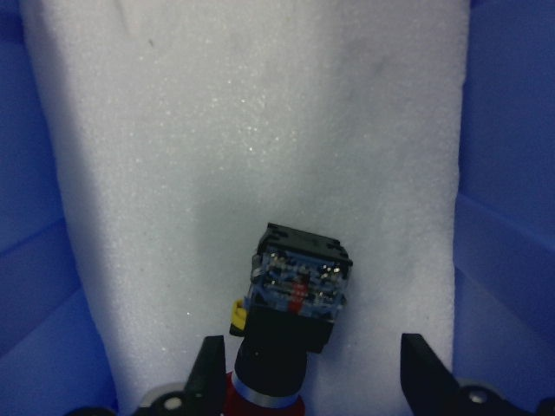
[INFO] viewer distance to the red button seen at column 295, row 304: 0.152 meters.
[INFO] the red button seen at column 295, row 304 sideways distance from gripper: 0.007 meters to the left.
